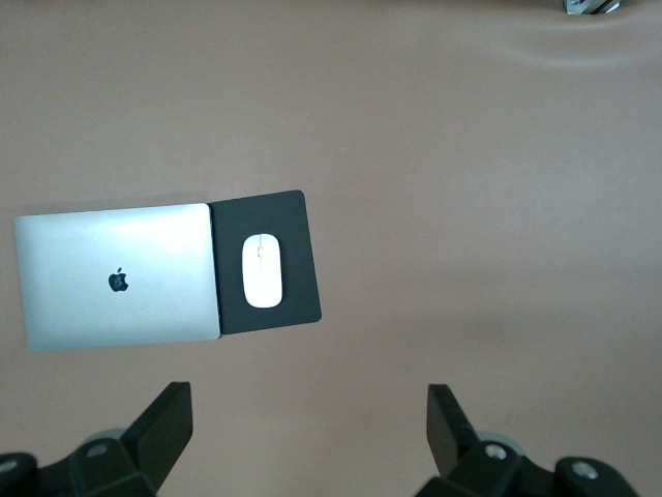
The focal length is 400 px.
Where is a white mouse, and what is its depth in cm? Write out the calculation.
Position in the image: (261, 254)
Endpoints: (259, 234), (263, 307)
Size in the image = √((263 - 259)² + (307 - 234)²) = 73 px
Physical size ≈ 11.3 cm
Depth = focal length × physical size / size in the image = 400 × 11.3 / 73 = 61.9 cm
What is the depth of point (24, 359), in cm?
62.8
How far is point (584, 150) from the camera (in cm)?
63.0
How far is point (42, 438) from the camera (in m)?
0.633
